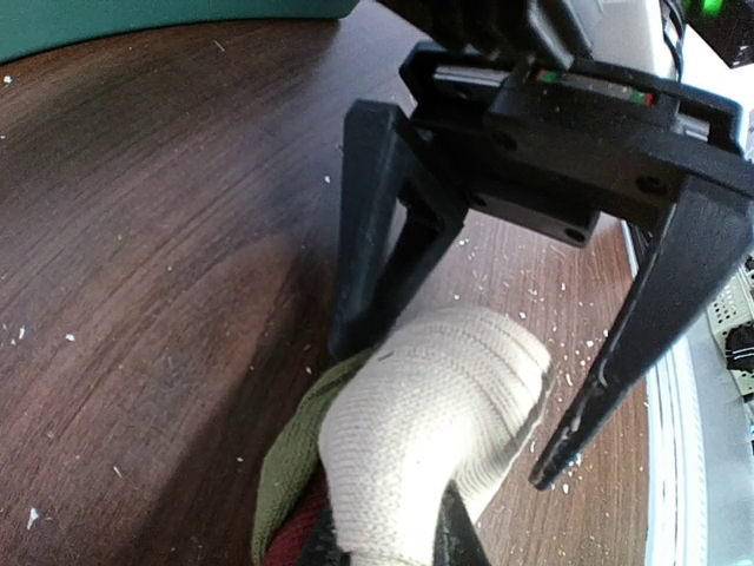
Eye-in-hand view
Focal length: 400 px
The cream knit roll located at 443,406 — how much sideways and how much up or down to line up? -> About 0.4 inches to the right and 1.3 inches up.
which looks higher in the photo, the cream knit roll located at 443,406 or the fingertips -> The cream knit roll located at 443,406 is higher in the photo.
